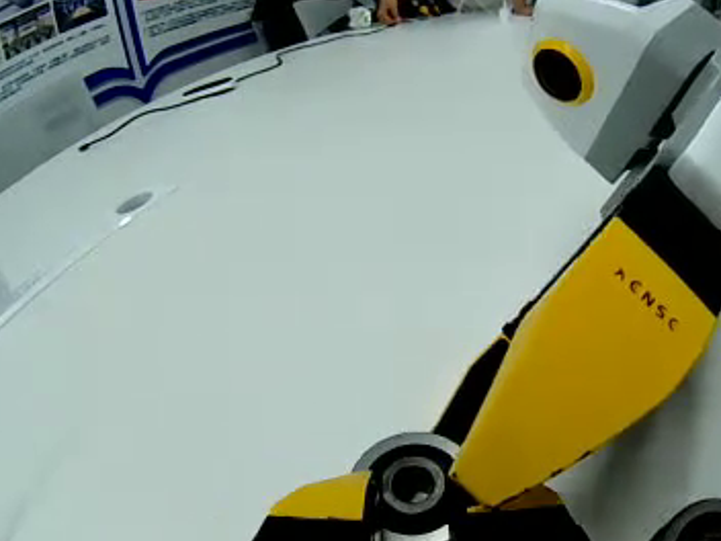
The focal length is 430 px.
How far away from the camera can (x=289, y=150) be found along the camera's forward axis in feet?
1.35

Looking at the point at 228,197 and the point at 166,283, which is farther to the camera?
the point at 228,197

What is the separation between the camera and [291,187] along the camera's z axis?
0.34m

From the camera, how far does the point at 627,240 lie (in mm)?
80

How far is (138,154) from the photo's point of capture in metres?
0.54

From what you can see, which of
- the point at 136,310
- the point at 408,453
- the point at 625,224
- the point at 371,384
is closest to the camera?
the point at 625,224

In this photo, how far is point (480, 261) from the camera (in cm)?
22.6

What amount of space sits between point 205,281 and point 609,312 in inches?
9.12

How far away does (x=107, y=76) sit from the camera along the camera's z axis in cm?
168.2

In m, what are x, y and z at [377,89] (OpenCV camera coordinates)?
(0.019, -0.243, 0.548)

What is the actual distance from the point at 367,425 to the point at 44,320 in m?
0.26

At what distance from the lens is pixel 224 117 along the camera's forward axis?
0.58m

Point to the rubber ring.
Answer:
[414,517]

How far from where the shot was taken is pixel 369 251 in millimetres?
251

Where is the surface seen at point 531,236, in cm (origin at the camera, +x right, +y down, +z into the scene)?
(9.8, -2.0, 23.6)

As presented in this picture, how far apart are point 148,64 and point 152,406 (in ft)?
7.28

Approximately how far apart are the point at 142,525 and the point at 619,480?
180 mm

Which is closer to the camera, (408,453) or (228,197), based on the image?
(408,453)
